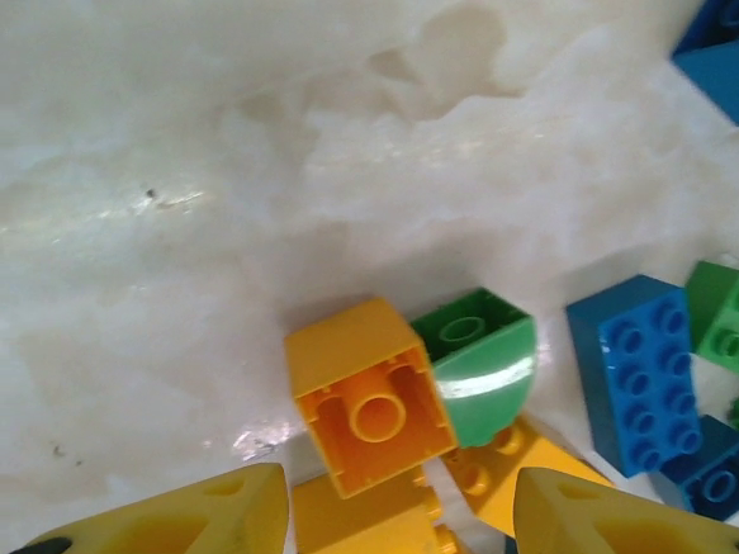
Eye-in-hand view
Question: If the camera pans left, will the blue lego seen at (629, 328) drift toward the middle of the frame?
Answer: No

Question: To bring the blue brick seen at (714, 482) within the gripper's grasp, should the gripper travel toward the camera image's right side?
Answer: Yes

